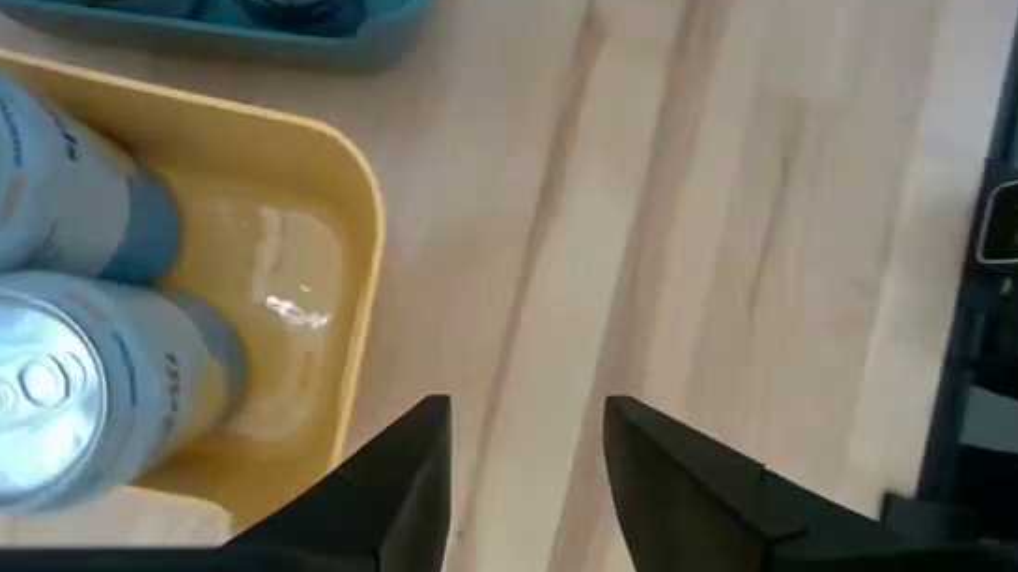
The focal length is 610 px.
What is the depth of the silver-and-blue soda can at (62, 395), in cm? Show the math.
Real size ≈ 6.0 cm
Endpoints: (62, 275), (62, 509)
Size in the image = 509 - 275 = 234 px
Distance = focal length × real size / size in the image = 610 × 6.0 / 234 = 15.6 cm
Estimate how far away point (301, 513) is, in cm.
6.4
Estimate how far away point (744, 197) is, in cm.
30.3
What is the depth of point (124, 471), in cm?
16.5
